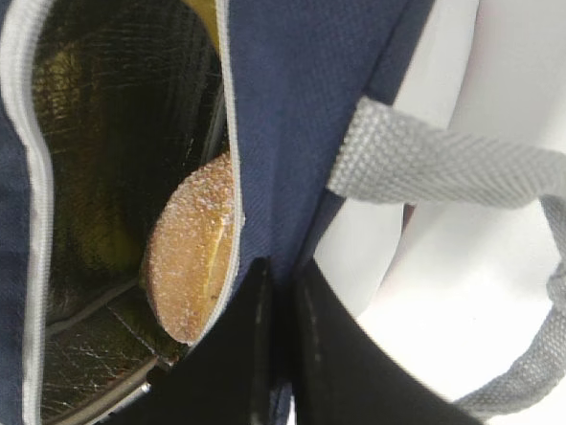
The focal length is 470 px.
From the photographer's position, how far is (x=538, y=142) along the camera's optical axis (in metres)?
0.234

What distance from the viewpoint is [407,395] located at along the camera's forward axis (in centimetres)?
6.5

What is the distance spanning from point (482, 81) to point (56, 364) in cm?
26.1

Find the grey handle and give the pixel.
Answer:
[457,166]

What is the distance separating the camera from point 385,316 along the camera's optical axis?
29.5 cm

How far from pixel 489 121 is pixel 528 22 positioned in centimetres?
5.1

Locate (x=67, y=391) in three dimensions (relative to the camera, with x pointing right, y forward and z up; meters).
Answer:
(-0.102, 0.230, -0.085)

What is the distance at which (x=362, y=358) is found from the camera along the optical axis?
76mm

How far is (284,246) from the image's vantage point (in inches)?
4.24

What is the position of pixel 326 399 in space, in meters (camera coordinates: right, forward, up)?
(0.006, 0.065, -0.025)

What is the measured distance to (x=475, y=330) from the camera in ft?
0.856

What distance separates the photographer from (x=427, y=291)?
0.277 m

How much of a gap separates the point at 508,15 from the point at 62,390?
0.288 m

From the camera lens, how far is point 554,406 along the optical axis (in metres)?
0.239

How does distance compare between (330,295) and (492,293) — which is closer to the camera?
(330,295)

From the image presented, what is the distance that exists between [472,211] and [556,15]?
104mm

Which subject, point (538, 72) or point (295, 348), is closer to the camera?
point (295, 348)
